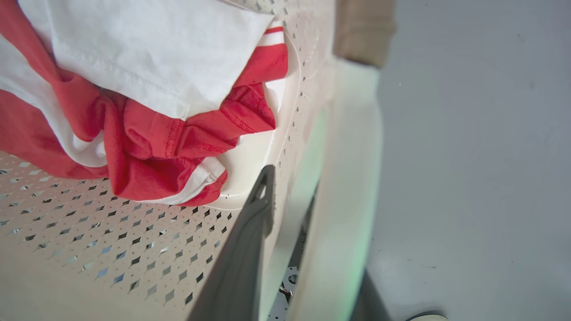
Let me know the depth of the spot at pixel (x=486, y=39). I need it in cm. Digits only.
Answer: 36.9
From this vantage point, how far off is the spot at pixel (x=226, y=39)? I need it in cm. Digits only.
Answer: 15.3
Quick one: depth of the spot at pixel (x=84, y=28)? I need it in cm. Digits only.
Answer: 12.8
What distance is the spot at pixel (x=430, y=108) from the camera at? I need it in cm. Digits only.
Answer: 41.8
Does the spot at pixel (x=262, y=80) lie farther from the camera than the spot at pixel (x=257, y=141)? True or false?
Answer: False
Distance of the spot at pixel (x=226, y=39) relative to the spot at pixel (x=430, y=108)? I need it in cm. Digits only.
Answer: 41.7
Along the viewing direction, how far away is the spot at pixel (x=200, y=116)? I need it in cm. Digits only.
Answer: 17.6
